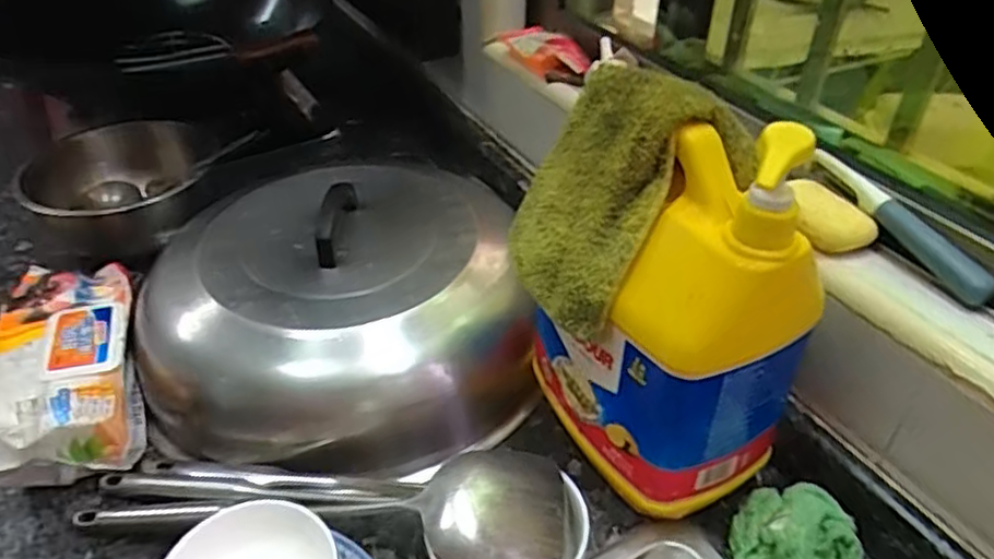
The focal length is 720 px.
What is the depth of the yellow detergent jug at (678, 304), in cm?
50.1
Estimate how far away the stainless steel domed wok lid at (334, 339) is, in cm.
66.2
